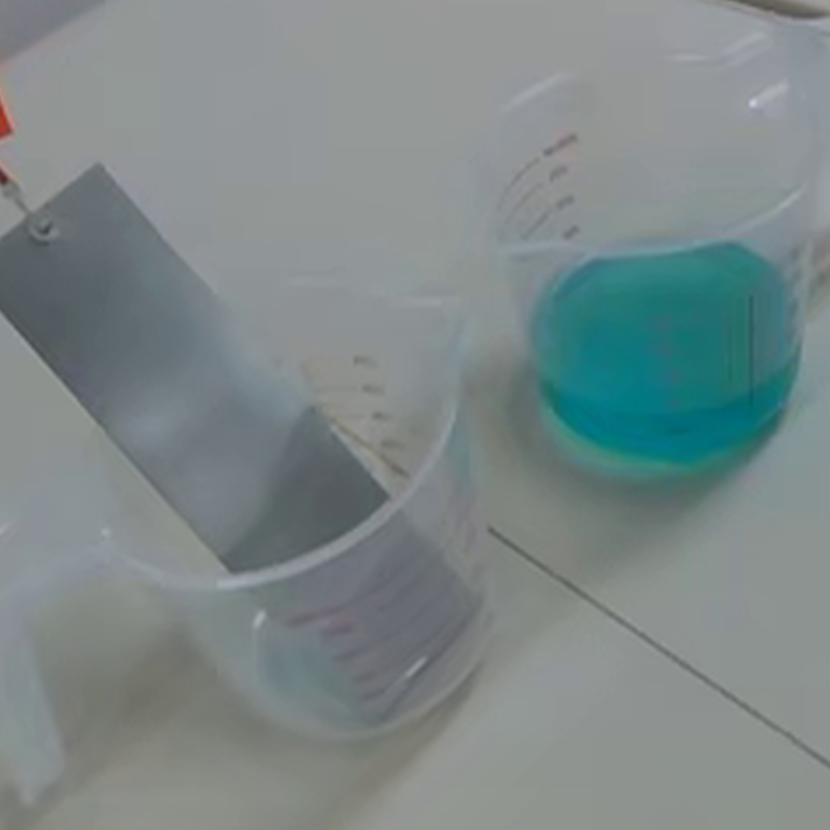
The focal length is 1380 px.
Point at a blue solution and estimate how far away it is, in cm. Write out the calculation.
Position in the image: (667, 351)
Opposite edges: (540, 375), (801, 345)
Size in the image = √((801 - 540)² + (375 - 345)²) = 263 px
Real size ≈ 7.3 cm
Distance from the camera = focal length · real size / size in the image = 1380 · 7.3 / 263 = 38.3 cm
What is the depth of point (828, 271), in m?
0.435
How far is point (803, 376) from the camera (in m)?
0.403
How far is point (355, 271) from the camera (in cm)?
49.6
